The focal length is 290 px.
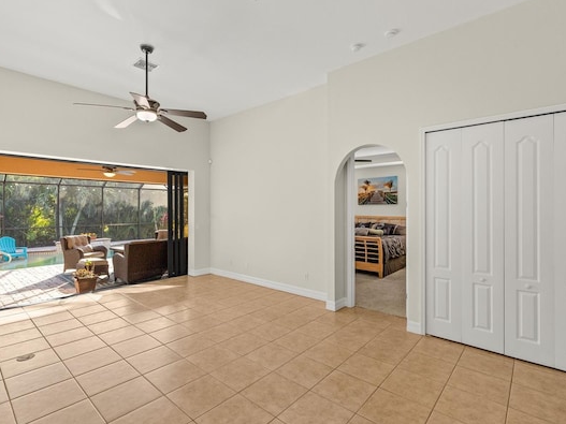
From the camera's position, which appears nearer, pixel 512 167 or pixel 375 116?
pixel 512 167

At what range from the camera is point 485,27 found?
3.02 meters

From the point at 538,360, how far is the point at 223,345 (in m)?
3.07

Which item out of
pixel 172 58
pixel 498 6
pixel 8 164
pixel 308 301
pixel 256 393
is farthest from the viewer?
pixel 8 164

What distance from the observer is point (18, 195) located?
10221 millimetres

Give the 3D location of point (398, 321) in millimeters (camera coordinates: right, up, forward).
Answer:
(1501, -1419, 3843)

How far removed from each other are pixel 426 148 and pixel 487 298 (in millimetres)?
1742

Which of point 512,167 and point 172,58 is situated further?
point 172,58

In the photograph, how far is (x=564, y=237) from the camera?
266 centimetres

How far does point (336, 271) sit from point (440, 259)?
1.40 m

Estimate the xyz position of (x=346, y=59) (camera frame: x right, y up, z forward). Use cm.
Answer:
(84, 204, 390)

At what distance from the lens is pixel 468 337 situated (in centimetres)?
319

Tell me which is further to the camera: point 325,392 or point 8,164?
point 8,164

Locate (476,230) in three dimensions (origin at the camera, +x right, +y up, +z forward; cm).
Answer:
(204, -19, 313)

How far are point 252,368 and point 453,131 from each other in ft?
10.6

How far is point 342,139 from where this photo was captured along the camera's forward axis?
13.7 feet

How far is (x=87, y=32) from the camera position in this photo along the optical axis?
3.21 metres

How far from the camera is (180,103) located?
5.54m

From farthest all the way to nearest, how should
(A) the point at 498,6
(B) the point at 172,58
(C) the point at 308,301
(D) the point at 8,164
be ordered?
(D) the point at 8,164 → (C) the point at 308,301 → (B) the point at 172,58 → (A) the point at 498,6

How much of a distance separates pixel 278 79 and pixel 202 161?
2.86 m

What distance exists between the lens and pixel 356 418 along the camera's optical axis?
2.09 metres

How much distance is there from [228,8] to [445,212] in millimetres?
3133

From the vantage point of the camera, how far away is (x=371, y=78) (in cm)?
387
